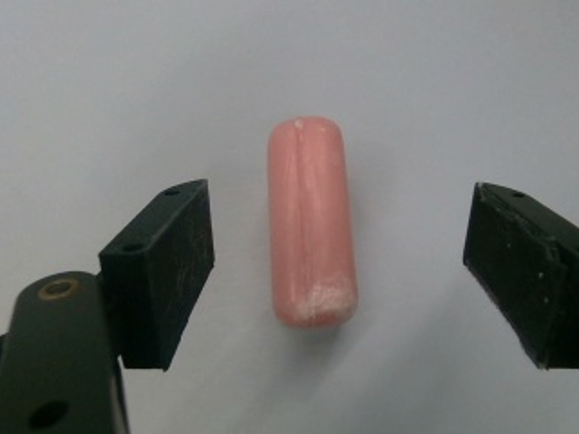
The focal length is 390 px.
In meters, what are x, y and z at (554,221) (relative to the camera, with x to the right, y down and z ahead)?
(0.057, 0.001, 0.080)

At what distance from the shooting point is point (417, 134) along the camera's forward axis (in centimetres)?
20.0

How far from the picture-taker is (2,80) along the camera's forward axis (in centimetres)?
22.5

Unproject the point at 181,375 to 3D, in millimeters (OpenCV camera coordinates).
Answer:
(-47, 69, 175)

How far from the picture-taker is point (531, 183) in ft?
0.621

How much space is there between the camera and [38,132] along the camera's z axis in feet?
0.702

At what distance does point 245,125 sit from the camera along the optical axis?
0.208 m

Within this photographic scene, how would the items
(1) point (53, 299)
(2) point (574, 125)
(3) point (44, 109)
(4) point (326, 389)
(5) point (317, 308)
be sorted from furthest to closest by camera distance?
(3) point (44, 109), (2) point (574, 125), (4) point (326, 389), (5) point (317, 308), (1) point (53, 299)

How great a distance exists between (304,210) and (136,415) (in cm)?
11.7

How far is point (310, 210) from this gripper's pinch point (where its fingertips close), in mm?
29

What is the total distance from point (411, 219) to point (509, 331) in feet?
0.220

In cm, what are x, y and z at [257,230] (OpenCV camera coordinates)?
(-1.5, 0.7, 19.1)

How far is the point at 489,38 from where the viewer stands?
213mm

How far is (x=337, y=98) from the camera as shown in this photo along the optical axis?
209mm

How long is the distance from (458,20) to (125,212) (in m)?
0.209

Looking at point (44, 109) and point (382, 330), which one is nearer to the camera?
point (382, 330)

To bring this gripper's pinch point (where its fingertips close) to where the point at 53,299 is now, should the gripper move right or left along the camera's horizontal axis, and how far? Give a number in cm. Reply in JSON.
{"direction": "left", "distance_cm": 5.3}

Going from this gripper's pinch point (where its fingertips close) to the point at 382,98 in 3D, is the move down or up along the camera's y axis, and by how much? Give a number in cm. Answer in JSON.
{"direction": "up", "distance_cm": 5.9}

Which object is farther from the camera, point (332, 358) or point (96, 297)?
point (332, 358)

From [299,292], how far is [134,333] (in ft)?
0.197

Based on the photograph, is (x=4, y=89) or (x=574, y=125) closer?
(x=574, y=125)

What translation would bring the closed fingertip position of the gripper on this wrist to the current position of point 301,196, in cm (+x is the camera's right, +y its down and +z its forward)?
(-0.7, -0.3, 3.1)

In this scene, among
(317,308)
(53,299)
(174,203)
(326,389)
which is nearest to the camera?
(53,299)

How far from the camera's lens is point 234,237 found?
191mm

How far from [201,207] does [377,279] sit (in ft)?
0.345

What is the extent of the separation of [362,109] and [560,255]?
0.491 feet

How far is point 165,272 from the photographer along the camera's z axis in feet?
0.273
